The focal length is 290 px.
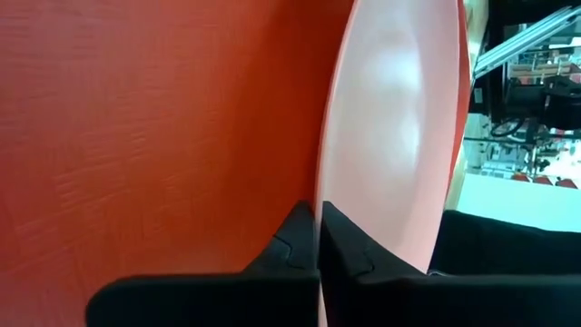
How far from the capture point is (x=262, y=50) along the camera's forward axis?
0.107 m

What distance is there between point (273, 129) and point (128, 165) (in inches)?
2.21

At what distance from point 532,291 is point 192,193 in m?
0.082

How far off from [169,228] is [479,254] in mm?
810

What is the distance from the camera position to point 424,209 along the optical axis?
233mm

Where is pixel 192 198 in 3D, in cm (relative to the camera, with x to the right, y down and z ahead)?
(-3.1, 1.0, 9.1)

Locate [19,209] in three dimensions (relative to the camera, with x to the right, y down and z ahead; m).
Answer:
(-0.056, 0.009, 0.060)

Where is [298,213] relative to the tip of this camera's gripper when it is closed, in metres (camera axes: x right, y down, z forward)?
(-0.008, -0.004, -0.017)

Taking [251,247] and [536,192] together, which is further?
[536,192]

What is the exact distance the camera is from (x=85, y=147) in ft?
0.222

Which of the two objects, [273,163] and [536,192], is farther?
[536,192]

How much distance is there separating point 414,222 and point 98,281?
21.1 centimetres

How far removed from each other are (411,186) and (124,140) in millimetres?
202

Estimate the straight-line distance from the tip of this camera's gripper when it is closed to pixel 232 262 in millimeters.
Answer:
37

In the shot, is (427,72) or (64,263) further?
(427,72)

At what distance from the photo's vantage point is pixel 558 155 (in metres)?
3.009

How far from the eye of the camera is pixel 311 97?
133mm

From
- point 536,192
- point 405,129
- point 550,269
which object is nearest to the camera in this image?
point 405,129

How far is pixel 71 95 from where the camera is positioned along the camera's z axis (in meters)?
0.064

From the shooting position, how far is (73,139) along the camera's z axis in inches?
2.58

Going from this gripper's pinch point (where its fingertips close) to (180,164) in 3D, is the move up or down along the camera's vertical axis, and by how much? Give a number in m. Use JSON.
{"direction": "up", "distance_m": 0.019}

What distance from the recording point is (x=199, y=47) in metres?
0.088

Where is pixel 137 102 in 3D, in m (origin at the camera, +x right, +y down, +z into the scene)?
(-0.040, -0.016, 0.076)

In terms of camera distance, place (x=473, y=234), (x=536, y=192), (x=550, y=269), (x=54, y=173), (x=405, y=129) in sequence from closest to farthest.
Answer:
1. (x=54, y=173)
2. (x=405, y=129)
3. (x=550, y=269)
4. (x=473, y=234)
5. (x=536, y=192)

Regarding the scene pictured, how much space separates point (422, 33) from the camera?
197 mm

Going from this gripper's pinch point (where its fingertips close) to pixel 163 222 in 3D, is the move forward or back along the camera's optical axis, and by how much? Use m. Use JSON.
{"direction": "back", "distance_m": 0.024}
